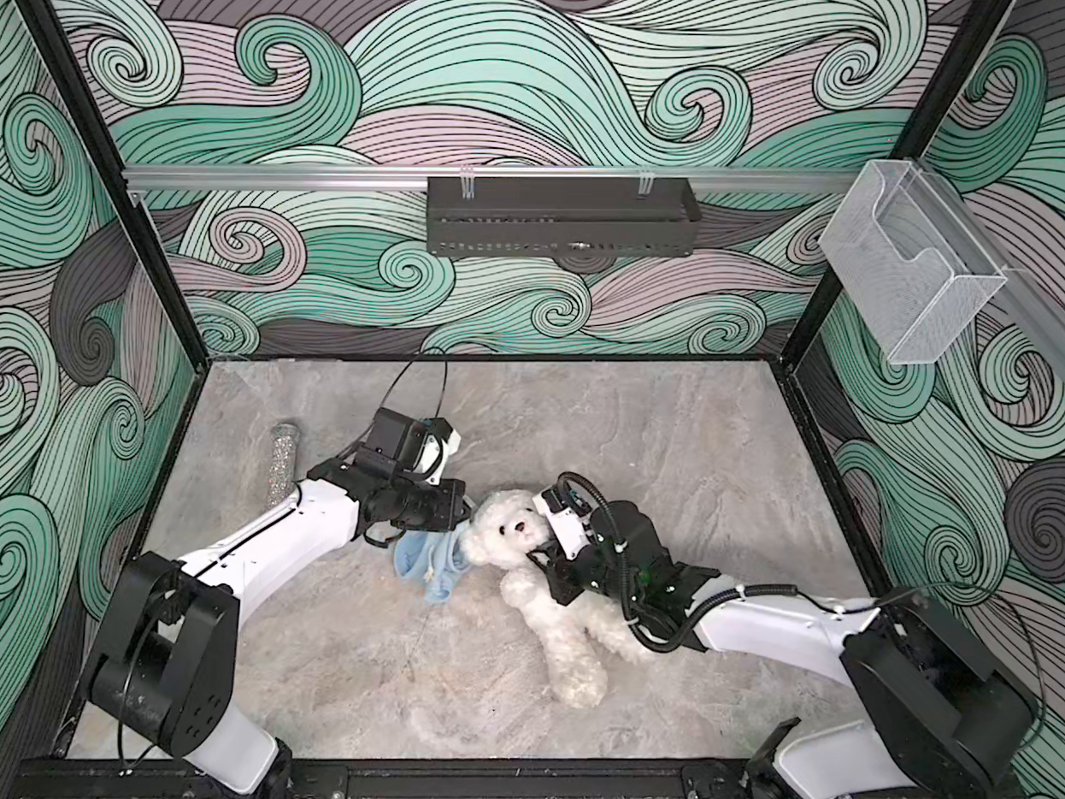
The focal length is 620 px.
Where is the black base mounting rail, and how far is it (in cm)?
(707, 794), 74.5 cm
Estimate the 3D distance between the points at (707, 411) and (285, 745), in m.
0.87
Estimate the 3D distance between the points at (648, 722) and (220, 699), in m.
0.57
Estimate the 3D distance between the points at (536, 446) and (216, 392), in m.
0.61
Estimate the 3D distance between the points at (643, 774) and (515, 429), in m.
0.56
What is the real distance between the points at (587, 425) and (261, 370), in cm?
63.7
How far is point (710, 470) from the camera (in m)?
1.07
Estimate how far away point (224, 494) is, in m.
1.03
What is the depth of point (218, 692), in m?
0.47
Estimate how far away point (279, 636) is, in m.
0.88
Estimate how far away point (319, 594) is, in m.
0.92
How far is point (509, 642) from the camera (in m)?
0.87
